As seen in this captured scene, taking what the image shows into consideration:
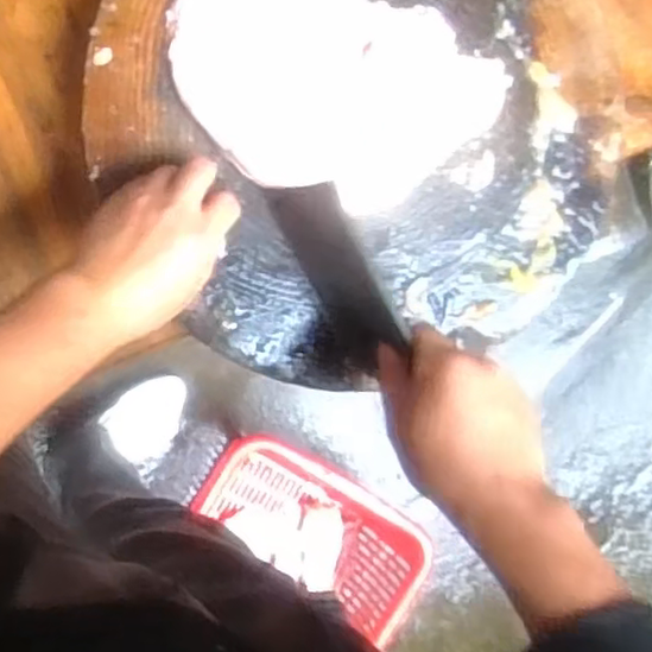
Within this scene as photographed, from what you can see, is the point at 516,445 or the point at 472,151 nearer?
the point at 516,445

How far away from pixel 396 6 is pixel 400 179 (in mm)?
130

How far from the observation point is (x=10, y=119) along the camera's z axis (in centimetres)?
59.7

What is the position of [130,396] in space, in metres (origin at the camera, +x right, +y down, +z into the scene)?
(-0.321, 0.112, 1.254)

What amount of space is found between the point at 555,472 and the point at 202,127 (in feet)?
3.836

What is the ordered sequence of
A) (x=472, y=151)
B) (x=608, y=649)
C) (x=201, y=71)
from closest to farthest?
(x=608, y=649), (x=201, y=71), (x=472, y=151)

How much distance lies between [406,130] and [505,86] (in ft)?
0.266

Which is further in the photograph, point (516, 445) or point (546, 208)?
point (546, 208)

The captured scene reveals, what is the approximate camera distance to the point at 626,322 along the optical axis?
1518 millimetres

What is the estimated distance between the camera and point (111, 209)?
0.486m

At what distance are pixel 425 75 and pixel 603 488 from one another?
44.63 inches

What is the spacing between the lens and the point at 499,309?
651 millimetres

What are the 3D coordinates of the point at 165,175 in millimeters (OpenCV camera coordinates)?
(-107, -101, 503)

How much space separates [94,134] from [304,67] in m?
0.161

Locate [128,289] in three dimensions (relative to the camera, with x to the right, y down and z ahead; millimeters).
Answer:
(-121, -23, 467)

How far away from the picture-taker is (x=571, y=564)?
1.482ft

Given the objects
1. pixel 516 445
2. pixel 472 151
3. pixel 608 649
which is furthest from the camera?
pixel 472 151

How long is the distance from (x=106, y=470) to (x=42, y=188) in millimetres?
575

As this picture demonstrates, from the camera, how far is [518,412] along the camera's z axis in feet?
1.610

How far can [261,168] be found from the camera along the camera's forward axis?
0.566 metres

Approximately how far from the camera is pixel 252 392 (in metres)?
1.327

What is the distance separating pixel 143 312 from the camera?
1.570ft

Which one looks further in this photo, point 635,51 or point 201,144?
point 635,51
